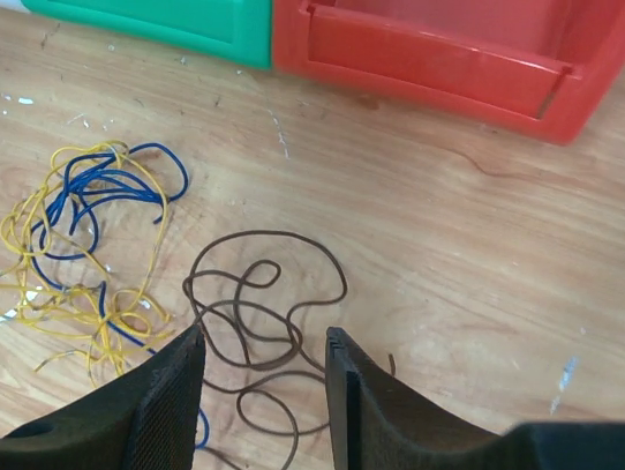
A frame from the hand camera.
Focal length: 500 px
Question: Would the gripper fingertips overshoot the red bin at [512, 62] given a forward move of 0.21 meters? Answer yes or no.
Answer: Yes.

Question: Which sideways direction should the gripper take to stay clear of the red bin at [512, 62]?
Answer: left

